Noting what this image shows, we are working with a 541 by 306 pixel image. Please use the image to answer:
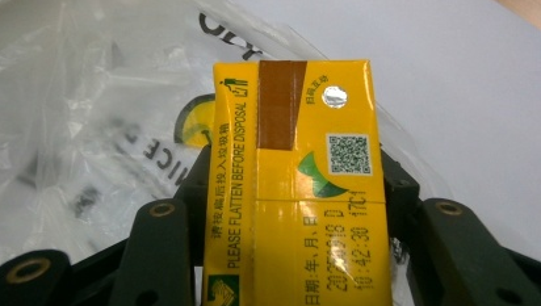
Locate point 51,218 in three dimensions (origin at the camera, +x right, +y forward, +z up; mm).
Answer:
(-152, 198, -46)

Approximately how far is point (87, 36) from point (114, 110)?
5.4 centimetres

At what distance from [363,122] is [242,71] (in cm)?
3.8

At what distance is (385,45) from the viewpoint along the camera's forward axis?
24.8 cm

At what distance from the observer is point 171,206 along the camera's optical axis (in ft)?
0.235

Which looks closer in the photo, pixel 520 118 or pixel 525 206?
pixel 525 206

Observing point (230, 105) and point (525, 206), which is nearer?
point (230, 105)

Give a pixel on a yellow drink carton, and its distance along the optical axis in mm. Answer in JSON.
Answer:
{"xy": [297, 185], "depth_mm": 73}

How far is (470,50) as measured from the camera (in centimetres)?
24.4

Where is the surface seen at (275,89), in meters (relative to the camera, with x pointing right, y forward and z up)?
(0.001, 0.081, 0.018)

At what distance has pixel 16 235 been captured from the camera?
0.192 m

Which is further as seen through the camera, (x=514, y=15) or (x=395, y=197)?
(x=514, y=15)

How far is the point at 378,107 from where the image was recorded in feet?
0.742

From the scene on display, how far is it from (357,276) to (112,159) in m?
0.203

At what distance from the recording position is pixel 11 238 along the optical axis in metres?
0.192

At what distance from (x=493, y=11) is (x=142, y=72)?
1.025 ft

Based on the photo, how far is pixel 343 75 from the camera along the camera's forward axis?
8.2cm

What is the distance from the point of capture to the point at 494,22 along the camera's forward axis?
25.4 centimetres
